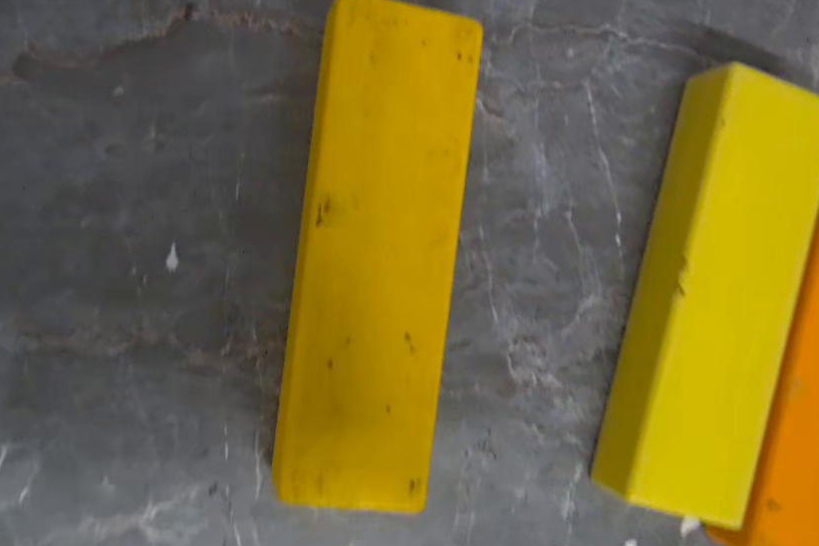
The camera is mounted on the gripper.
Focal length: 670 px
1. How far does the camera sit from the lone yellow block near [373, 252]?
About 5.0 inches
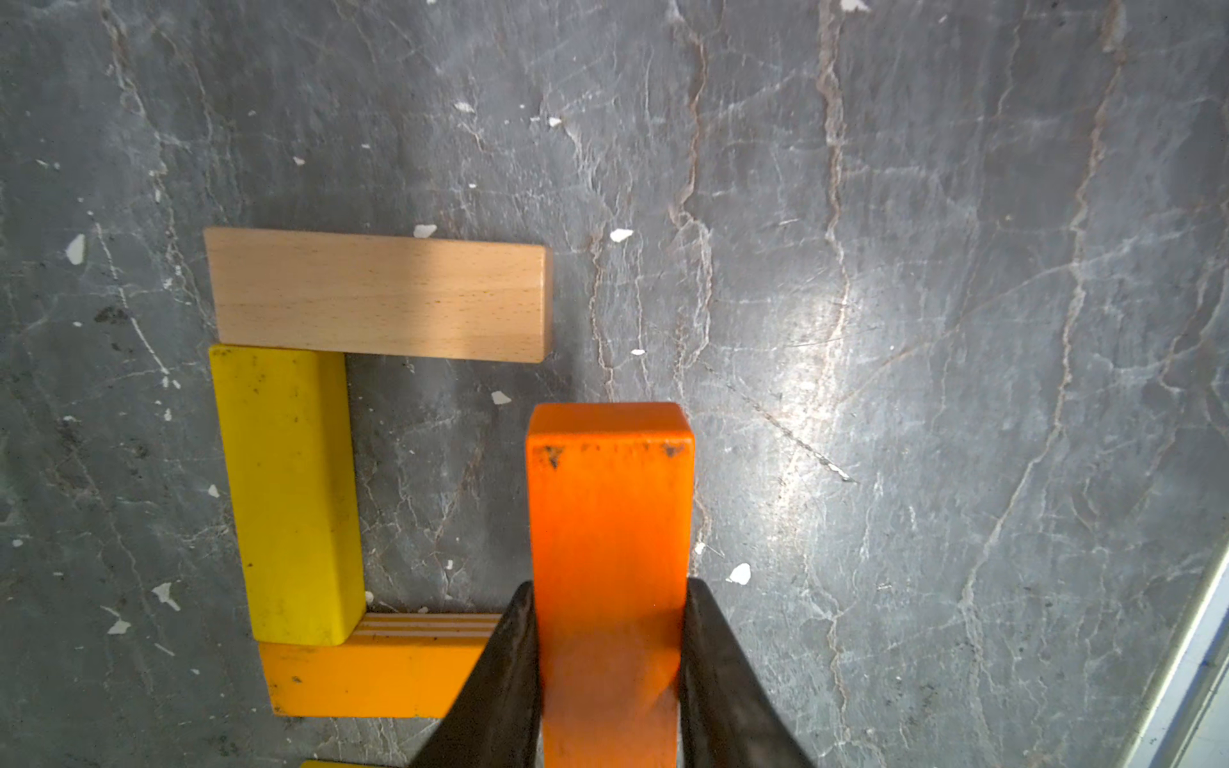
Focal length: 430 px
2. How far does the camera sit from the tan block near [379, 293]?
About 4.4 inches
